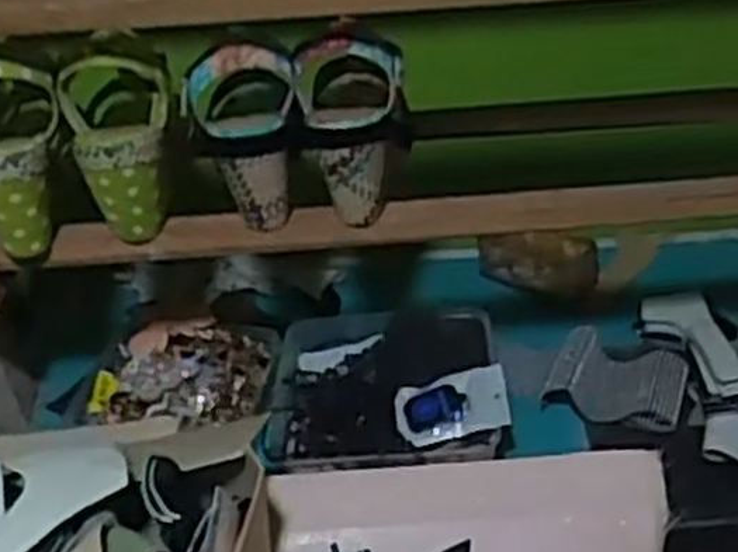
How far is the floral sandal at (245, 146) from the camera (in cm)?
81.5
